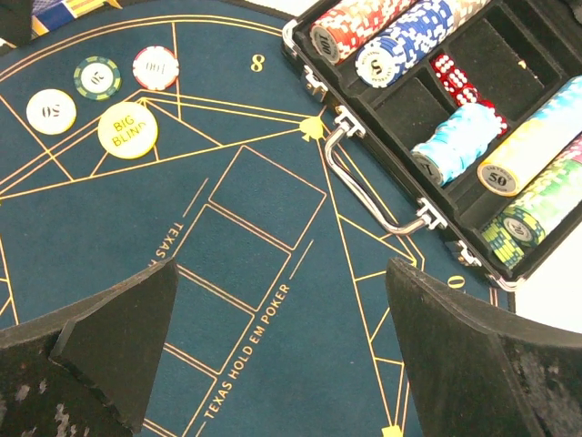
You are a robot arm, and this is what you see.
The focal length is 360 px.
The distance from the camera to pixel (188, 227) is 31.6 cm.
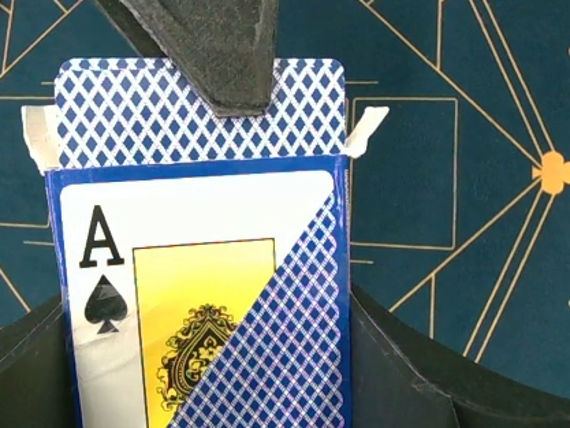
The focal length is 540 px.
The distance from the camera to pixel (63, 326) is 10.9 cm.
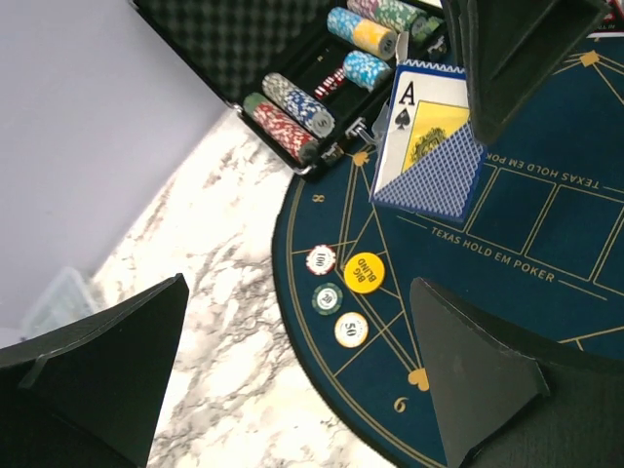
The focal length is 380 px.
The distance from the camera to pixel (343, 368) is 43.3 cm.
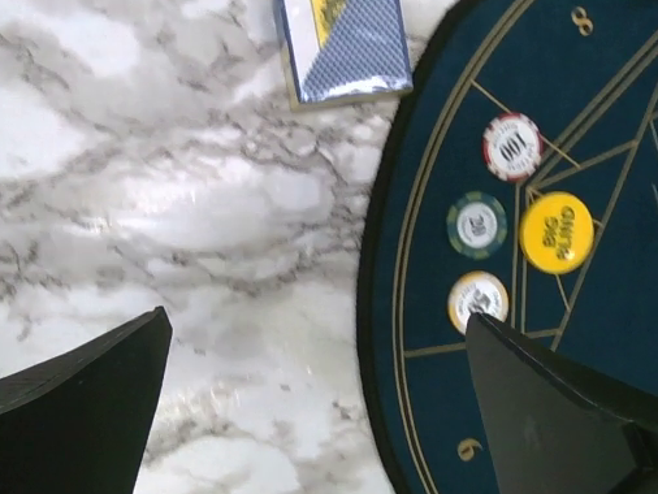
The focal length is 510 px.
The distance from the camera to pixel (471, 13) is 30.0 cm.
